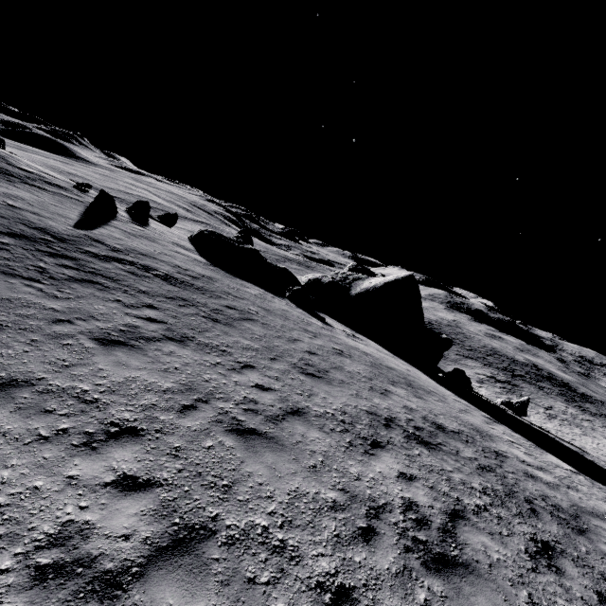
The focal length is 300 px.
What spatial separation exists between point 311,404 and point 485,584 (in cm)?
478

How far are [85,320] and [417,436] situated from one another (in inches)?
392

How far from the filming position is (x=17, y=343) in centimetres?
621

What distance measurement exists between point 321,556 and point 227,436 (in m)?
2.61

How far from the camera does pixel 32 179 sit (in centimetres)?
2055

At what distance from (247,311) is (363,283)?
15862 mm

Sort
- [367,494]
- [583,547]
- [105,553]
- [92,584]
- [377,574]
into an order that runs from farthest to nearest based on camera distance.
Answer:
[583,547] → [367,494] → [377,574] → [105,553] → [92,584]

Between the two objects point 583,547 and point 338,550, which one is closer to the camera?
point 338,550

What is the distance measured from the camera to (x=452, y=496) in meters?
7.13

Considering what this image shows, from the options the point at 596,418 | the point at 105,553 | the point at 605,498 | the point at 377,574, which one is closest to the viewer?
the point at 105,553

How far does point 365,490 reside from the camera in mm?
6156

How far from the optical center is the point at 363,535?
5.13m

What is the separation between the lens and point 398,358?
1961 centimetres

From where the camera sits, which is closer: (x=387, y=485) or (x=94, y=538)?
(x=94, y=538)

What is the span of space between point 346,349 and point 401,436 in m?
6.11

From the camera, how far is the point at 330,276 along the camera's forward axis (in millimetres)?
29062

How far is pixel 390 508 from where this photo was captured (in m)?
5.95

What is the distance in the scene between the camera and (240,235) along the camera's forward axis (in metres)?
48.1

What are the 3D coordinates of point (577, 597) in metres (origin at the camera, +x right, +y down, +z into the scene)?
(5.18, 5.56, 5.73)

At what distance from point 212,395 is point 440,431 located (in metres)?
7.87

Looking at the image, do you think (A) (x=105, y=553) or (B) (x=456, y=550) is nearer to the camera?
(A) (x=105, y=553)

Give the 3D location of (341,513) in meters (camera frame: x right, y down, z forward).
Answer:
(0.68, 3.74, 5.38)

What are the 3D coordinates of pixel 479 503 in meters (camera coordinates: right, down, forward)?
(4.27, 4.84, 7.32)
